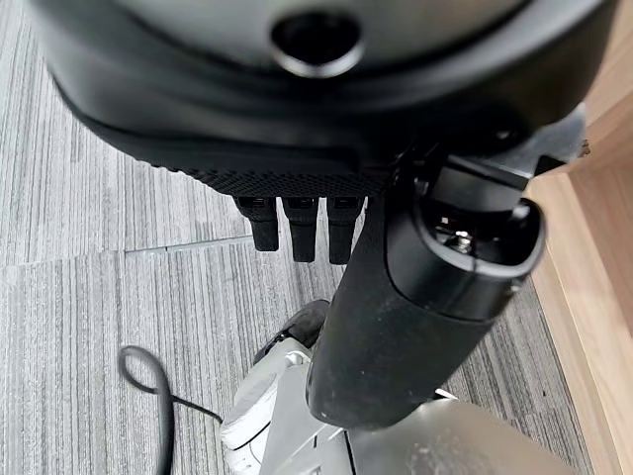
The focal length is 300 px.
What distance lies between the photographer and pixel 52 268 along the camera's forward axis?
0.570 m

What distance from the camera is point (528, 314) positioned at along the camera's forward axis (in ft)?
1.928

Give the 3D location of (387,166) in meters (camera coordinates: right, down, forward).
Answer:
(0.012, -0.017, 0.063)

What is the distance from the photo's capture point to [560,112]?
4.9 cm

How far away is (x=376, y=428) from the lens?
11.3 cm

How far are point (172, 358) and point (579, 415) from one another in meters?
0.742

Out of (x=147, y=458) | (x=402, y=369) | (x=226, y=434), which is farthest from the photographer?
(x=147, y=458)

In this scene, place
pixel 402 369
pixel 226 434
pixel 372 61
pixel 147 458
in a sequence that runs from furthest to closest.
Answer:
pixel 147 458 → pixel 226 434 → pixel 402 369 → pixel 372 61

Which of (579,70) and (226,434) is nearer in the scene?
(579,70)

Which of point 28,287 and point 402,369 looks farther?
point 28,287

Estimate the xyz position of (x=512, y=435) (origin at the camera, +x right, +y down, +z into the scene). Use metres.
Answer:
(0.074, 0.076, 0.122)

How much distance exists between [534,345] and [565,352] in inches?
1.93

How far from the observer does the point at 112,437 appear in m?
0.502

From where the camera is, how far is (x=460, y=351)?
7.1cm

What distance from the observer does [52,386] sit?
1.697 feet

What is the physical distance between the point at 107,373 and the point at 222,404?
21.0 cm

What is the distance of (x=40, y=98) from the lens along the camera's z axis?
66.8cm

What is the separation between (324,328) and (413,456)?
64 mm

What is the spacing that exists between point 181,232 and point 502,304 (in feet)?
2.087

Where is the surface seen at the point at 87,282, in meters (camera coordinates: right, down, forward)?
(-0.459, 0.063, 0.567)

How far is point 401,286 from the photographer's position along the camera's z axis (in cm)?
6.4

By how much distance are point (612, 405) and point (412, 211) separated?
0.685 meters

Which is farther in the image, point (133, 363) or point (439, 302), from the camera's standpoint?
point (133, 363)
